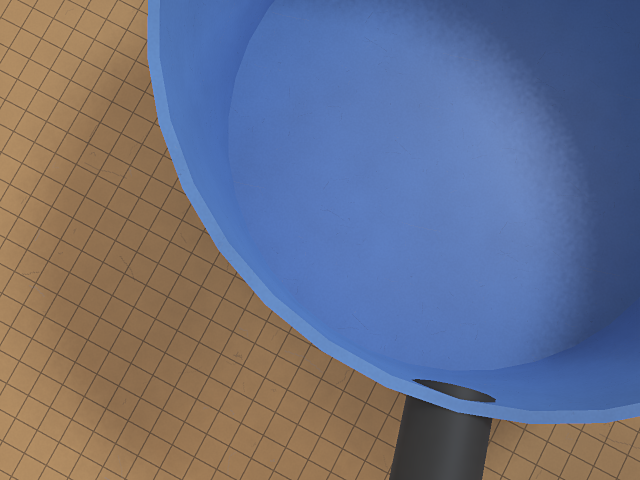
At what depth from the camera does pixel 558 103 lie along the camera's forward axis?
0.295 metres

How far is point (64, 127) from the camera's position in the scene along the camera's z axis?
0.981 ft

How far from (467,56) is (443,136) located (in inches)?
1.37

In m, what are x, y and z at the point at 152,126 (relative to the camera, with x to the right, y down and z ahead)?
(-0.068, -0.046, 0.299)

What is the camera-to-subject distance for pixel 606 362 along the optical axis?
235 millimetres

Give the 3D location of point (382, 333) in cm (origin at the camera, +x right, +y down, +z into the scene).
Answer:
(2.4, 3.6, 28.5)

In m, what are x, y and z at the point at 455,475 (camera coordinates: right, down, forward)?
(0.031, 0.054, 0.168)

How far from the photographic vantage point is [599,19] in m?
0.299

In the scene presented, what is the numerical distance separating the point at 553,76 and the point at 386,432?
157mm

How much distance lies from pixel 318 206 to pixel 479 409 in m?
0.135

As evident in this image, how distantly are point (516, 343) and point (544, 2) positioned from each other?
0.139 m

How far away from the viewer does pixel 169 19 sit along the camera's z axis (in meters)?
0.195

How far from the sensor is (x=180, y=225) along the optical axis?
0.294m

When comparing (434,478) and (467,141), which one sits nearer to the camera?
(434,478)

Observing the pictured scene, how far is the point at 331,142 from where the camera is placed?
294 mm

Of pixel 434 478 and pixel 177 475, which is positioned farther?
pixel 177 475

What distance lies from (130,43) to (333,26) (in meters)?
0.084

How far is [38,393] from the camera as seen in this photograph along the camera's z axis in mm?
287

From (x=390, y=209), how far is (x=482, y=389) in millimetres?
96

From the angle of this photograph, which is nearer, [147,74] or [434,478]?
[434,478]

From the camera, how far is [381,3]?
30.0 cm
